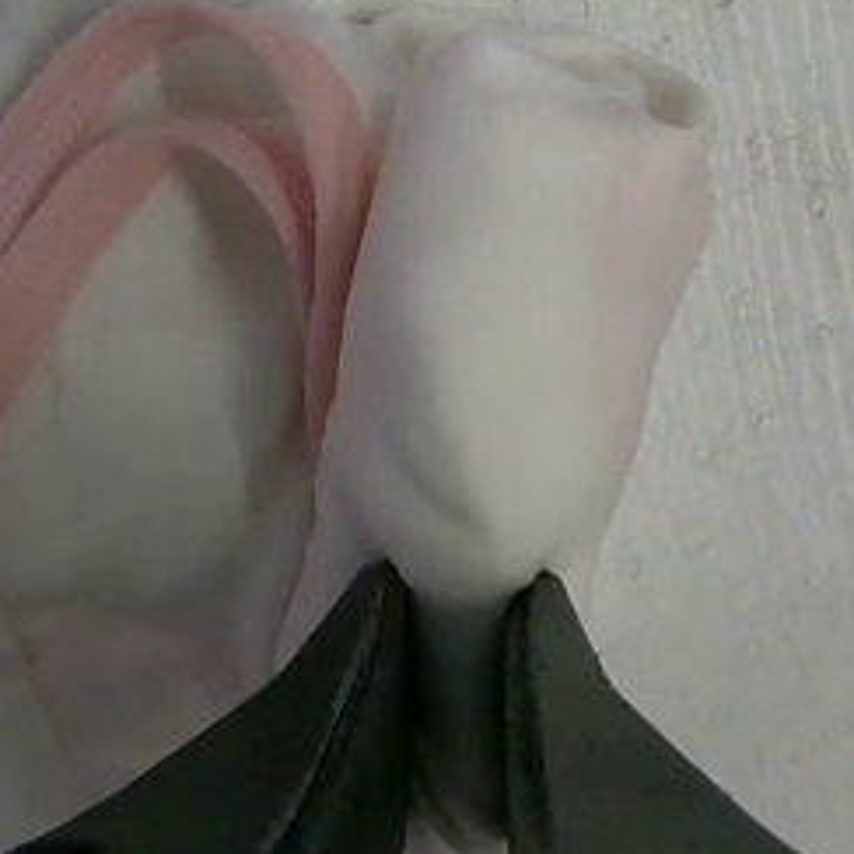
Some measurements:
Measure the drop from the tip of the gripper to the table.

1.7 cm.

